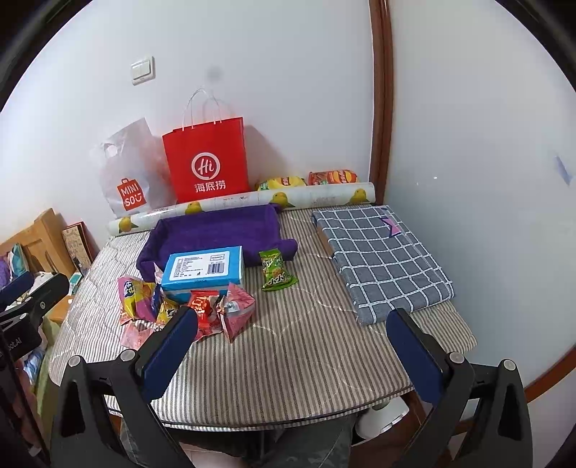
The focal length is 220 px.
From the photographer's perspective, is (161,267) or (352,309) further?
(161,267)

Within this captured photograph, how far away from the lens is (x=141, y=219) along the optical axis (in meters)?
0.551

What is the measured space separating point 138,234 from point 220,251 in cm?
39.0

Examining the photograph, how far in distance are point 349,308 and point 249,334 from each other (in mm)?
176

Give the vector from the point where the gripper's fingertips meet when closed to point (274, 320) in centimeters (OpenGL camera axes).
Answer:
(-3.1, -8.9, -22.3)

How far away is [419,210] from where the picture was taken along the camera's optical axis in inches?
23.68

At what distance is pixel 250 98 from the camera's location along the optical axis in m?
0.573

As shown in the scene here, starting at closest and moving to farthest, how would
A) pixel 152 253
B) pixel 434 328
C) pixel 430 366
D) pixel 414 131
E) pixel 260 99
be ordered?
pixel 430 366
pixel 434 328
pixel 152 253
pixel 414 131
pixel 260 99

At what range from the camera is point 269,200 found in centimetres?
60.2

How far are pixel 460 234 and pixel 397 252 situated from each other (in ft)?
0.633

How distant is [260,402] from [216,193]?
1.820 ft

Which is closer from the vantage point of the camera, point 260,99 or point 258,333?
point 258,333

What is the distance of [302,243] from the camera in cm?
52.4

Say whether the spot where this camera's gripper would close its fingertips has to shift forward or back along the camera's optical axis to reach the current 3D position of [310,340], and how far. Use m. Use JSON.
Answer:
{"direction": "forward", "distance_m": 0.194}

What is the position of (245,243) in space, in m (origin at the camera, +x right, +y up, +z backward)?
(-0.111, 0.003, -0.518)

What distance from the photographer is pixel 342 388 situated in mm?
258

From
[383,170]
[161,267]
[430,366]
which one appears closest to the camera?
[430,366]

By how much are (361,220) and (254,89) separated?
0.513m

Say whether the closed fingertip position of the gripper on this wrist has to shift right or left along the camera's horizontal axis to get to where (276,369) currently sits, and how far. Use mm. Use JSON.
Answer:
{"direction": "left", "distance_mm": 24}

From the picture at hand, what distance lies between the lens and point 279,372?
0.924ft

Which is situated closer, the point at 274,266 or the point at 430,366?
the point at 430,366

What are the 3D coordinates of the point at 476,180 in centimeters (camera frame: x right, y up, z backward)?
(41.2, 14.5, -35.5)

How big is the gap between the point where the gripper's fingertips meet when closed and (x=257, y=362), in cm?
22.2

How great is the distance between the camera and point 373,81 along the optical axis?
1.906 ft

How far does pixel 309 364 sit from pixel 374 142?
0.743 meters

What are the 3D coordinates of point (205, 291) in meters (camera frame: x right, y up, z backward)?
(-0.148, -0.078, -0.351)

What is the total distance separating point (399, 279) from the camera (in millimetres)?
389
